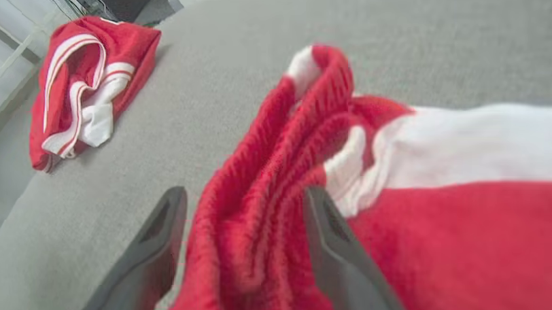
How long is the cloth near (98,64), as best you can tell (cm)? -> ~15.5 cm
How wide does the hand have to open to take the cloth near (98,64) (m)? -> ~0.103 m
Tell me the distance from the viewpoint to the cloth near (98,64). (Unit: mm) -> ~375 mm
